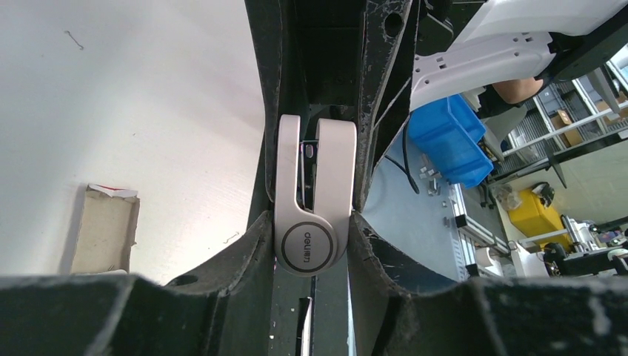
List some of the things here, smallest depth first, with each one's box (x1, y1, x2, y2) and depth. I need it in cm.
- small cardboard box: [70, 184, 140, 274]; 25.6 cm
- blue plastic bin: [408, 95, 493, 188]; 71.8 cm
- brown cardboard box: [551, 110, 584, 147]; 358.7 cm
- yellow plastic bin: [508, 189, 569, 249]; 398.3 cm

